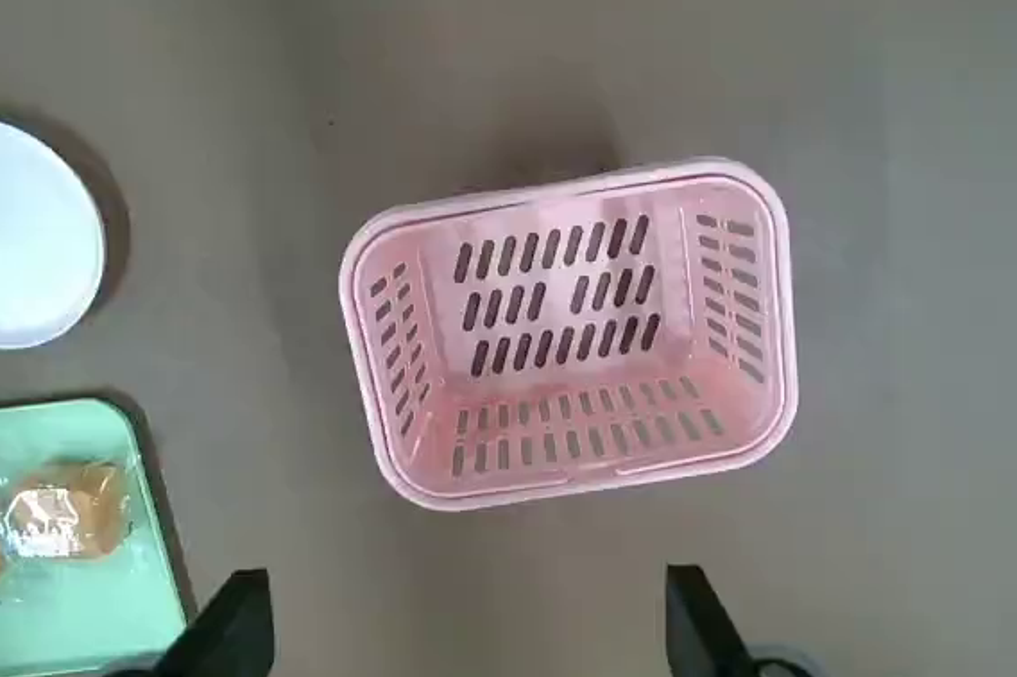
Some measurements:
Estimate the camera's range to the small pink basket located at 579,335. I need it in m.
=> 0.587
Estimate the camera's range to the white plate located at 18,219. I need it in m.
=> 0.559
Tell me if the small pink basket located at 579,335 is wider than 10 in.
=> No
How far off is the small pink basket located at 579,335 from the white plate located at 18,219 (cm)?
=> 46.8
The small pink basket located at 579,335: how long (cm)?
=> 27.4
